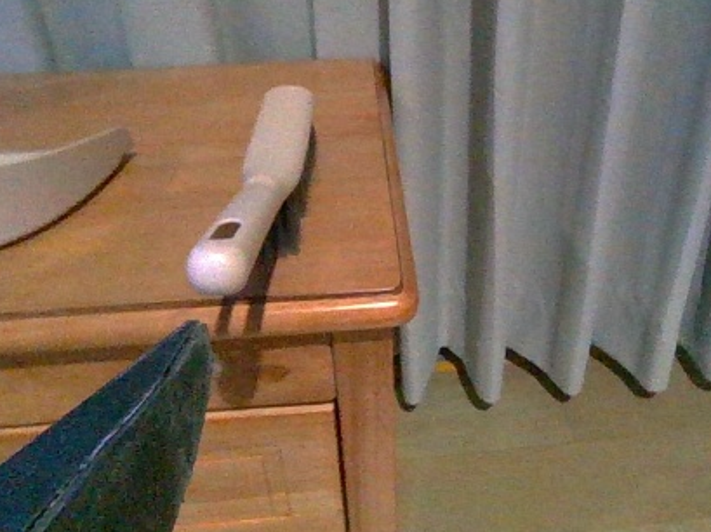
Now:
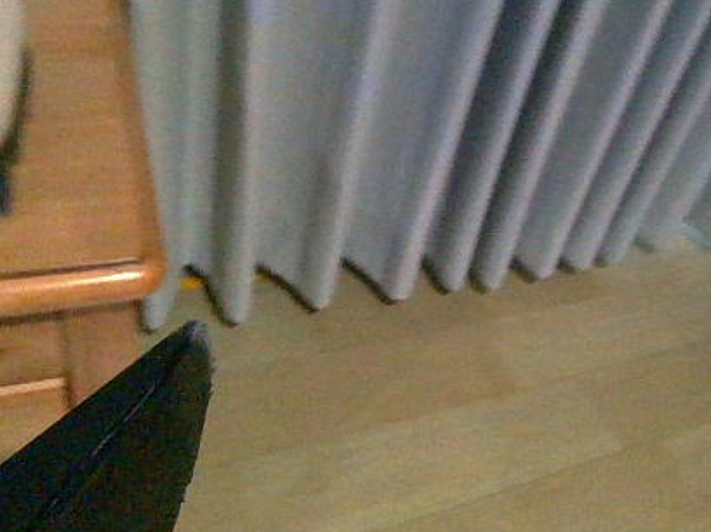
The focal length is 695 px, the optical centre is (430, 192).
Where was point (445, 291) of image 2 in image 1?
[707, 386]
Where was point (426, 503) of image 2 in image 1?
out of view
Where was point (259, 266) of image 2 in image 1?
[510, 348]
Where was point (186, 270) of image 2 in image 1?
[442, 352]
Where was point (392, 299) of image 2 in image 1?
[647, 391]
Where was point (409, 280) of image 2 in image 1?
[665, 371]
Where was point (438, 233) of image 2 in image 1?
[695, 320]
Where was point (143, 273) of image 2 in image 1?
[398, 303]
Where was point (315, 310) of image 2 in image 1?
[566, 397]
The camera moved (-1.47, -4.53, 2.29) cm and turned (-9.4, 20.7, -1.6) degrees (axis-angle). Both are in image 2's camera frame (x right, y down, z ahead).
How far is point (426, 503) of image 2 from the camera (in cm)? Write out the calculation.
In image 1: out of view, so can't triangulate
Estimated depth ≈ 85.6 cm
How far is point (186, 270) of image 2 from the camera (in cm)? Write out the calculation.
In image 1: (442, 352)
Lens distortion: small
Without the rotation = (442, 352) rotated by (9.4, -20.7, 1.6) degrees = (180, 237)
Parallax in y = 237 − 270 = -33 px
Pixels from centre = 237 − 192 = 45 px
Depth = (focal length × move down − pixels from centre × move ahead) / parallax = (695 × (-4.53) − 45 × 2.29) / (-33) = (-3148.35 − 103.05) / (-33) = -3251.4 / (-33) = 98.5 cm
